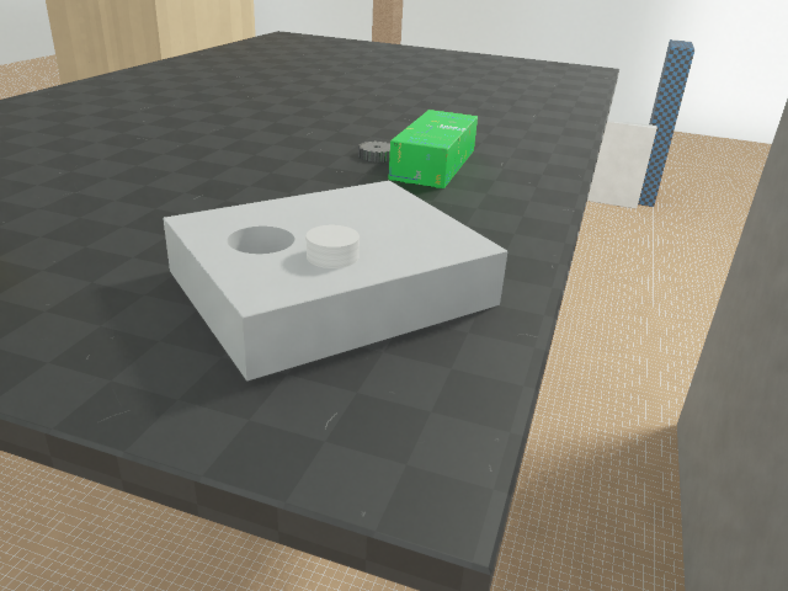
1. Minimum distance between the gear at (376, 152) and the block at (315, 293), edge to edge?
190 mm
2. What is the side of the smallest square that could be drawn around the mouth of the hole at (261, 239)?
48 mm
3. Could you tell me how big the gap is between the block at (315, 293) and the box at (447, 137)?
124 mm
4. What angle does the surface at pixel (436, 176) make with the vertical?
0 degrees
